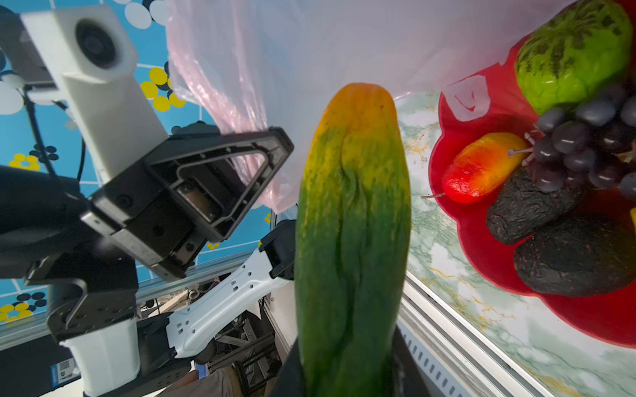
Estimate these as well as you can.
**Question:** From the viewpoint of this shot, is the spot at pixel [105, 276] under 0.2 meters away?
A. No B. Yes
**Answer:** A

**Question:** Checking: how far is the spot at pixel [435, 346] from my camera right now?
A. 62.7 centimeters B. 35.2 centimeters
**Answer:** B

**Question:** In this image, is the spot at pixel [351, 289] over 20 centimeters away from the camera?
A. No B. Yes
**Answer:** A

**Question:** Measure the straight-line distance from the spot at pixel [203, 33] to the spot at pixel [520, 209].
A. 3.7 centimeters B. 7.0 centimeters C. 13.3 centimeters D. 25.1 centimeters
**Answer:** D

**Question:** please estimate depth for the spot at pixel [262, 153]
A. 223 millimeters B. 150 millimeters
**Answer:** B

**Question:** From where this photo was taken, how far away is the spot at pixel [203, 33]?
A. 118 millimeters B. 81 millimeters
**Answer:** A

